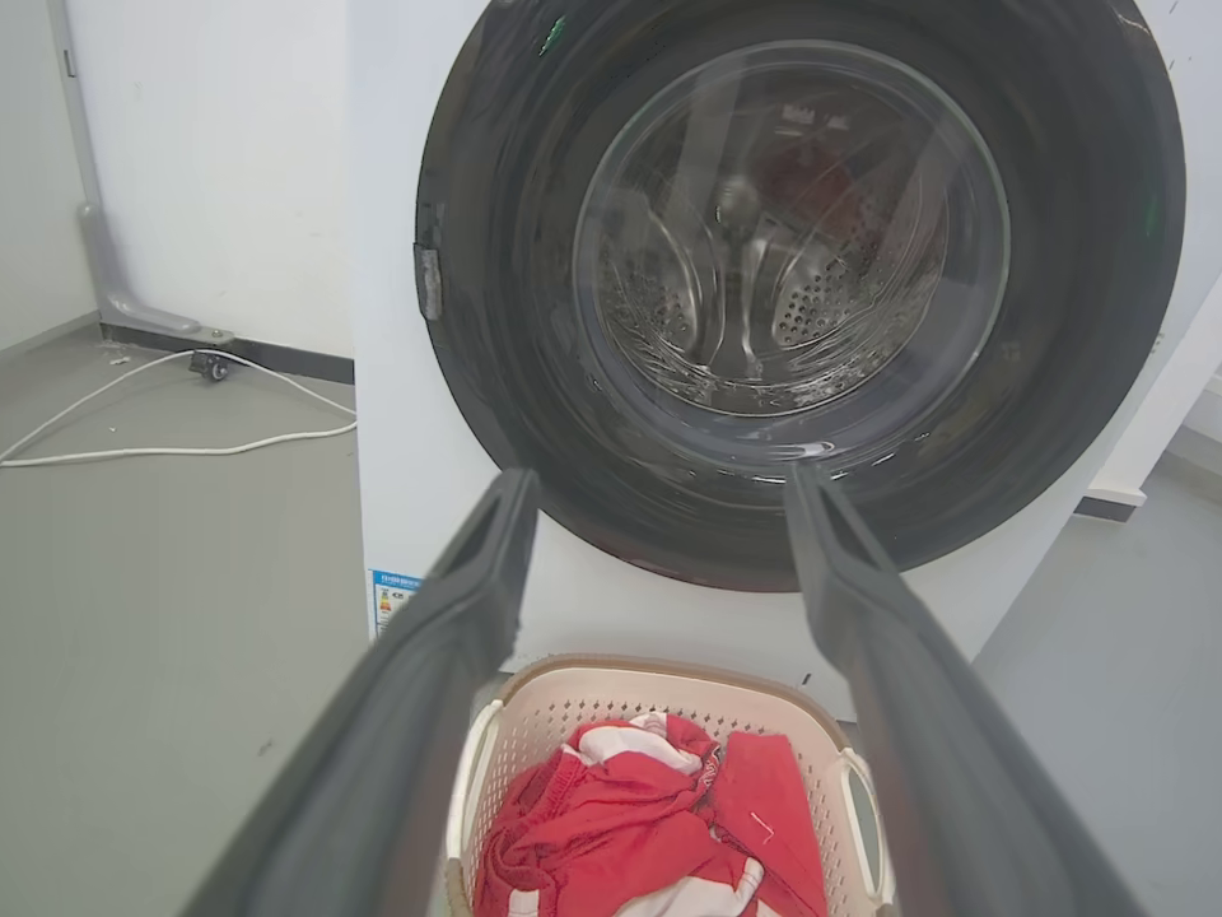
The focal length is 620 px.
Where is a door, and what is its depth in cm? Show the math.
Location: (1088, 229)
Endpoints: (419, 296), (1169, 296)
Size in pixels = 1169 - 419 = 750 px
Physical size ≈ 48.7 cm
Distance from the camera = focal length * physical size / size in pixels = 620 * 48.7 / 750 = 40.3 cm
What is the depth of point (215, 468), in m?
0.886
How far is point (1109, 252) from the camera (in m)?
0.389
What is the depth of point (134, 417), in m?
0.942
